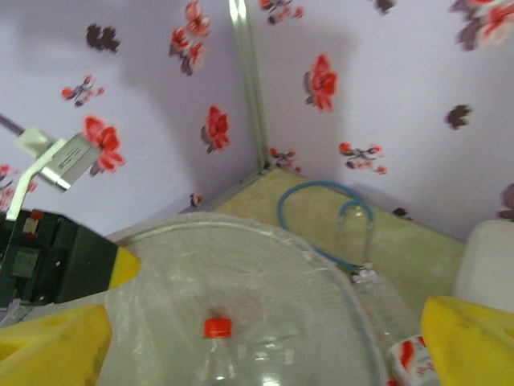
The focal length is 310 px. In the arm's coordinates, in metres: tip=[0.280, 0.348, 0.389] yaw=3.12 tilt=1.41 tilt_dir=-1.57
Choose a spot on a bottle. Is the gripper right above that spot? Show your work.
Bottle: pixel (217, 371)
Where the gripper would land: below the image
Gap right in the image: about -0.083 m
Gap up in the image: about 0.107 m
Image right, in the arm's axes = (cos(yaw), sin(yaw)) = (cos(3.12), sin(3.12)) = (-1.000, 0.022)
Image up, in the arm's axes = (-sin(yaw), cos(yaw)) = (-0.022, -1.000)
Move = gap right * image right + gap up * image up = -0.083 * (-1.000, 0.022) + 0.107 * (-0.022, -1.000) = (0.081, -0.109) m
Target = tip + move = (0.280, 0.348) + (0.081, -0.109) = (0.361, 0.239) m
Length of the move = sqrt(0.081^2 + (-0.109)^2) = 0.136 m
Lined up (within 0.02 m)? 0.136 >= 0.02, so no
